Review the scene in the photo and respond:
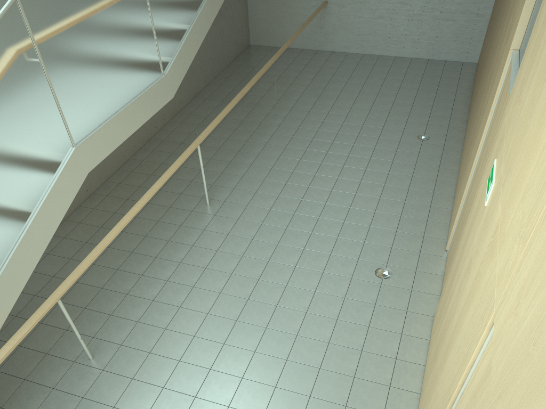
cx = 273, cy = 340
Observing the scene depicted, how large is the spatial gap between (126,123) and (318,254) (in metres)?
2.38

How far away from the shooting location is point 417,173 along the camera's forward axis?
6.26 metres

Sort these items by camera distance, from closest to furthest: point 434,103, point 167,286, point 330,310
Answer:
point 330,310 < point 167,286 < point 434,103

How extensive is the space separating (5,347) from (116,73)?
8.31 feet

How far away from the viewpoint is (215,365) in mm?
4264

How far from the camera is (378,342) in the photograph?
14.3 feet

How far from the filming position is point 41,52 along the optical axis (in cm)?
320

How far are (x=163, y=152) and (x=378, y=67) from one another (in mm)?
4763

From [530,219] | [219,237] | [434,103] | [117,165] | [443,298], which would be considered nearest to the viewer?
[530,219]

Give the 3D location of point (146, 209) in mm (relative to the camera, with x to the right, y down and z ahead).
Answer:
(-1657, -1716, 5954)

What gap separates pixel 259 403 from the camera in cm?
397

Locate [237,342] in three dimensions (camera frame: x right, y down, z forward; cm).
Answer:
(-35, 3, 443)

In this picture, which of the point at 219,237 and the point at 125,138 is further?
the point at 219,237

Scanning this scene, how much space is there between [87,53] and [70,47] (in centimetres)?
19

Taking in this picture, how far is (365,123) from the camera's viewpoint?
7.28m

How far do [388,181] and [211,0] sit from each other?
3.01 meters

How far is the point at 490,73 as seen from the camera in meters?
4.94

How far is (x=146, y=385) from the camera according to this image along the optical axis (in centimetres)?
415

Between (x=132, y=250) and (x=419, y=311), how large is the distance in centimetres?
337

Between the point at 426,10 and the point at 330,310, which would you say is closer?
the point at 330,310

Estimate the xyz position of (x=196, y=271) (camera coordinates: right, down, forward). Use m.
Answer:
(-0.87, -0.77, 5.12)

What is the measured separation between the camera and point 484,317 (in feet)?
6.57

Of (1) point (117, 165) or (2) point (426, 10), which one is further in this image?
(2) point (426, 10)
